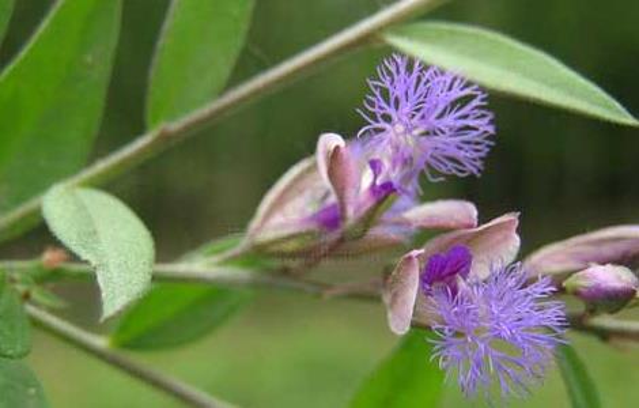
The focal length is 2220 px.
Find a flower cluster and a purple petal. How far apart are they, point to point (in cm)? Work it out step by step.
Flower cluster: pixel (392, 212), depth ≈ 11.6 cm
Purple petal: pixel (481, 244), depth ≈ 10.7 cm
Offset across the image ≈ 0.4 cm
Depth offset = 11.6 - 10.7 = 0.9 cm
Distance = sqrt(offset across the image^2 + depth offset^2) = sqrt(0.4^2 + 0.9^2) = 1.0 cm
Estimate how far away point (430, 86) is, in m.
0.113
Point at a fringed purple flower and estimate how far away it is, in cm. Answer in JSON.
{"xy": [496, 331], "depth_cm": 10.7}
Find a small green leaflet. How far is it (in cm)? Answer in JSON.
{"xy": [184, 306], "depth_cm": 13.7}
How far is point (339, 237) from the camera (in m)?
0.115
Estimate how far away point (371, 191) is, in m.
0.113
